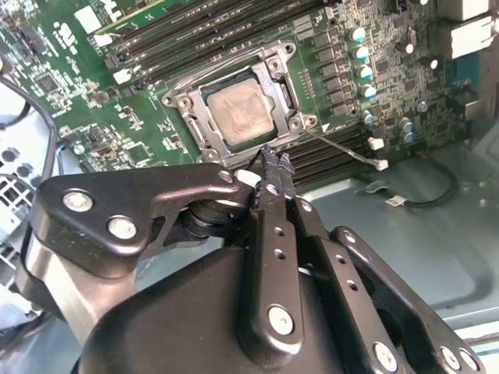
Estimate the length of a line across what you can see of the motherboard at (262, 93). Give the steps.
Actual size: about 31.1 cm
Edge pixels: (30, 93), (452, 93)
Size in the image = 452 - 30 = 422 px
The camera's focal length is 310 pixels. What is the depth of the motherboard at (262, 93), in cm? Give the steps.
Depth = focal length * actual size / size in the image = 310 * 31.1 / 422 = 22.8 cm
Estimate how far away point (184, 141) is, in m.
0.248
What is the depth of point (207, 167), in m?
0.111
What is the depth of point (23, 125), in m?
0.249
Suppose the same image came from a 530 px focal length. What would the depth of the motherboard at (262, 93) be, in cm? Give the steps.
Depth = focal length * actual size / size in the image = 530 * 31.1 / 422 = 39.1 cm
